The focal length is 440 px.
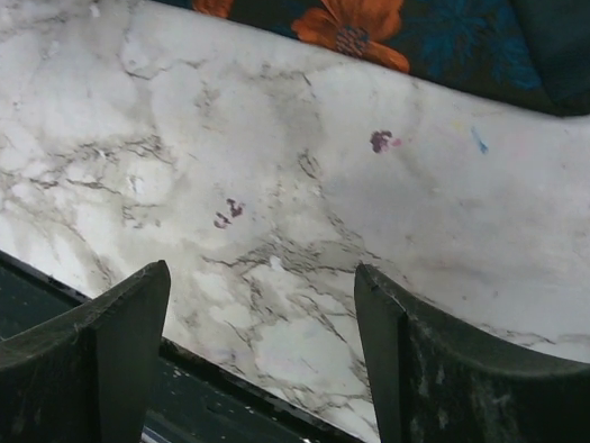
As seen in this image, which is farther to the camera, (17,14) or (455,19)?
(17,14)

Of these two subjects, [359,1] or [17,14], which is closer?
[359,1]

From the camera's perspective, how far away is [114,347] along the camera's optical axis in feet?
0.327

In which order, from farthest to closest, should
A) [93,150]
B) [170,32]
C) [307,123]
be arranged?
[93,150] > [170,32] > [307,123]

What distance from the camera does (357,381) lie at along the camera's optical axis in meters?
0.206

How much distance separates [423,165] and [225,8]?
107mm

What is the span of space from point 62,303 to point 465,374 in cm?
30.9

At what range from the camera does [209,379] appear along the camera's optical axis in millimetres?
254

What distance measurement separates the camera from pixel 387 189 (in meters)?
0.179

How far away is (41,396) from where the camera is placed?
6.9 cm

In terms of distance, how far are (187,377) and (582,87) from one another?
238 millimetres

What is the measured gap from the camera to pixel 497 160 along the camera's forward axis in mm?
159

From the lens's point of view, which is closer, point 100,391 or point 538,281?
point 100,391

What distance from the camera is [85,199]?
26.7 centimetres

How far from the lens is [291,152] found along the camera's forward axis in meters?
0.195

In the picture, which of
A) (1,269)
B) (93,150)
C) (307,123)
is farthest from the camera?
(1,269)

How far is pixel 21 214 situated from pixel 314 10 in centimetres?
25.4

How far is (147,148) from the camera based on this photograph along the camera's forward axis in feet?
0.769

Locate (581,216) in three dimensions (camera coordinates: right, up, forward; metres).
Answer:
(0.097, 0.002, 0.151)

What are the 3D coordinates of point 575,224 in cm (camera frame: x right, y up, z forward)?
(9.5, -0.1, 15.2)

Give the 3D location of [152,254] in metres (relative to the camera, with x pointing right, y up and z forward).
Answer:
(-0.082, -0.019, 0.250)

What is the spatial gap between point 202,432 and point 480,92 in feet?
0.780

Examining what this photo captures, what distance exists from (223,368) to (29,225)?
0.581 feet
